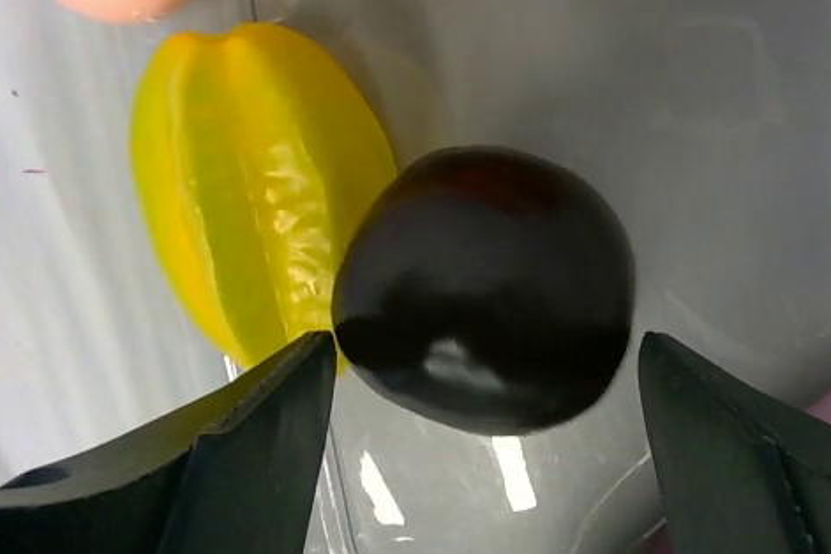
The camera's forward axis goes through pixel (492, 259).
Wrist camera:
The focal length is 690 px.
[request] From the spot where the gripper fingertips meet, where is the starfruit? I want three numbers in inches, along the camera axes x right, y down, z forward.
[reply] (-1.9, -1.6, 0.1)
